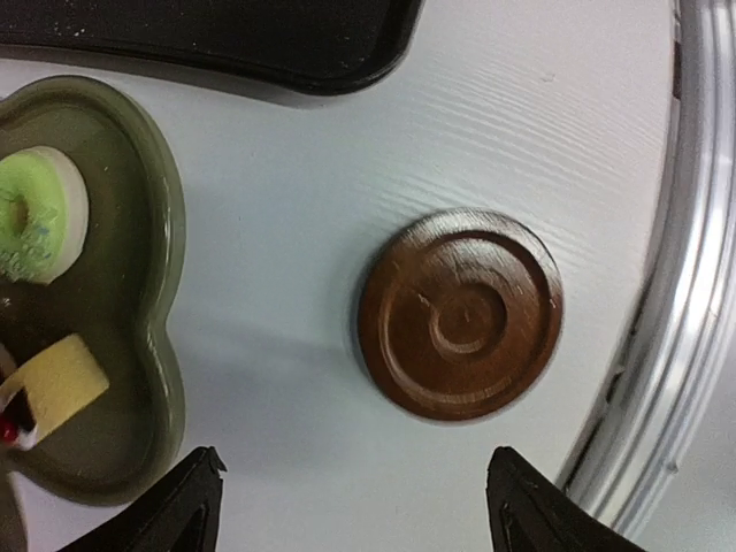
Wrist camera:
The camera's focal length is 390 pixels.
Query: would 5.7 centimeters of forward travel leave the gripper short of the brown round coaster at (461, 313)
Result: Yes.
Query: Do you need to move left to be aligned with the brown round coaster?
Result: No.
